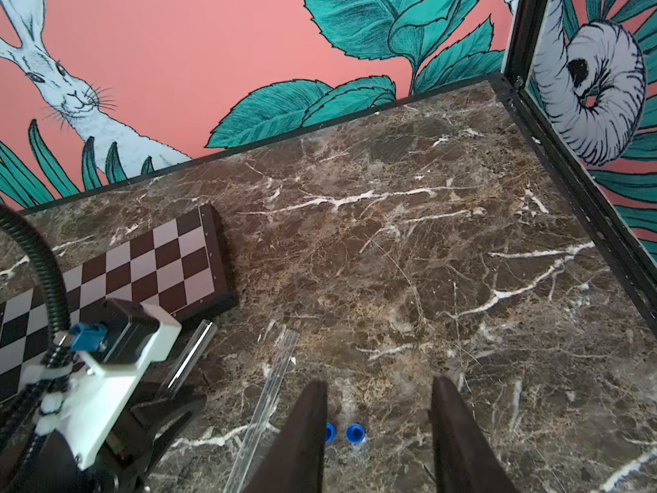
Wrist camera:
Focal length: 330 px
> Estimate how much forward motion is left before the fingertips draw level with the marble @ x=406, y=236. Report lengths in centimetres.
29.9
> how far left right up down to get on the blue stopper @ x=354, y=432
Report lengths in centimetres. Use signs: + is right and up.
-2.0, -23.2
> Align with the marble @ x=406, y=236: left or right?
right
> How far away along the pointing direction is the blue stopper @ x=354, y=432 from the gripper fingertips (centimetres)?
12.9
